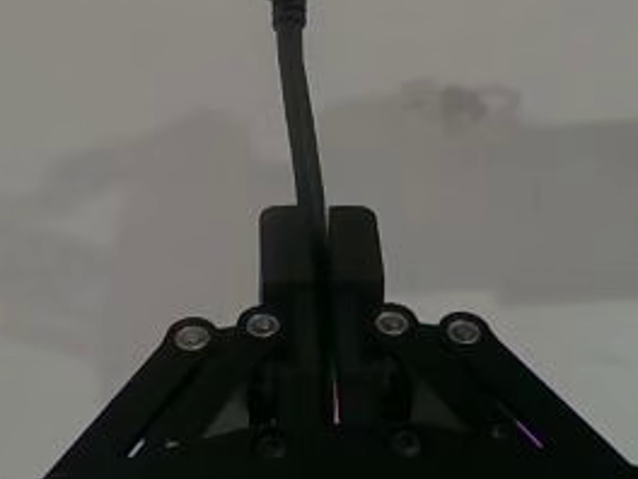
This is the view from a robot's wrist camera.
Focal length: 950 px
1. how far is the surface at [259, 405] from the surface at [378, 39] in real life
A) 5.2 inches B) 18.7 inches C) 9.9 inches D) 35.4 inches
C
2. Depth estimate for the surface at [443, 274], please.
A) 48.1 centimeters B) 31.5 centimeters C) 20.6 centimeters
B
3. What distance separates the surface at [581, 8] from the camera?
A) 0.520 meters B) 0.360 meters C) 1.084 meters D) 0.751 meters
B
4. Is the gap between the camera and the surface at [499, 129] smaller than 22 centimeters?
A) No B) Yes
A
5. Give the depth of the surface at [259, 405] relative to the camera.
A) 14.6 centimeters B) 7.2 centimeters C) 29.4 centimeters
A
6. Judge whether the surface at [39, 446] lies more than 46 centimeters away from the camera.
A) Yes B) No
B
